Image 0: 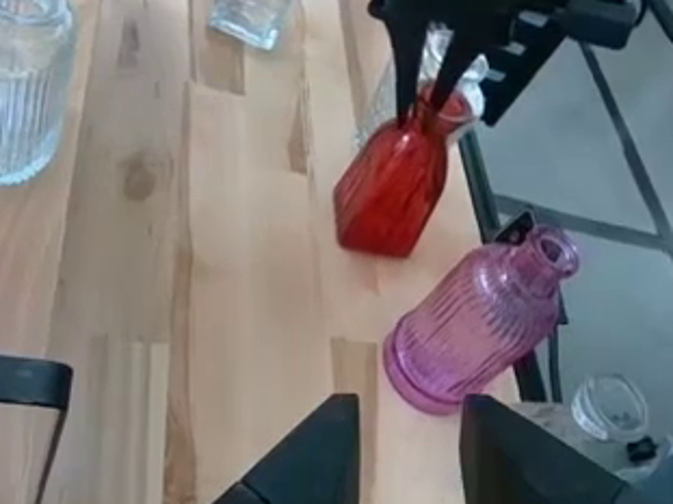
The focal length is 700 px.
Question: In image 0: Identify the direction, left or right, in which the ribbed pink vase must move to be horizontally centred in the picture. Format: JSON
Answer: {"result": "left"}

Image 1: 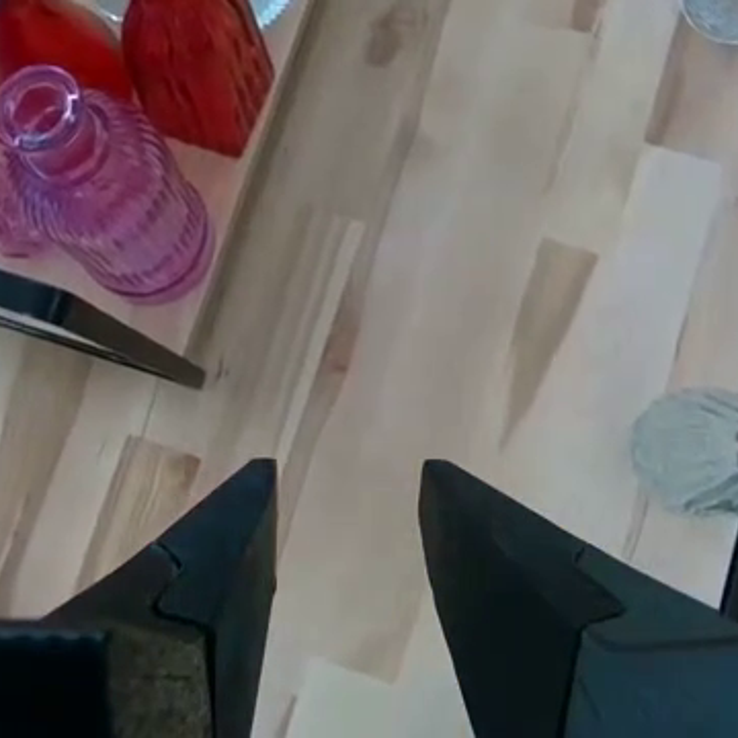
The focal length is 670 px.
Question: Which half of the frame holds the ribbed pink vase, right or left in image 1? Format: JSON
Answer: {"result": "left"}

